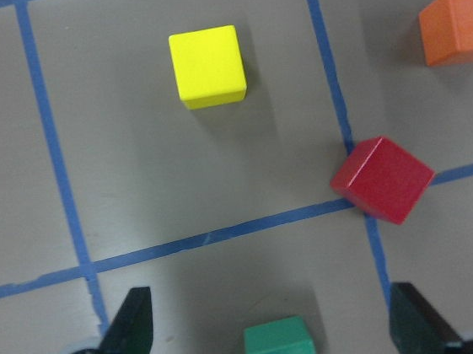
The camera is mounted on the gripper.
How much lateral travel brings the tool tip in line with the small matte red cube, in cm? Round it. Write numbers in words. right: nine centimetres
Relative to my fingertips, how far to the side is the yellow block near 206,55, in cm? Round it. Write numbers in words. left: four centimetres
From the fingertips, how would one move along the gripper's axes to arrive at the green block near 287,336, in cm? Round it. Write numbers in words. right: two centimetres, then down: nine centimetres, then forward: twelve centimetres
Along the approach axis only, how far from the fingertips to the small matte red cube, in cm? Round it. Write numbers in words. thirteen centimetres
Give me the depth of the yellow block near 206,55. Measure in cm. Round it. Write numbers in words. twenty-eight centimetres
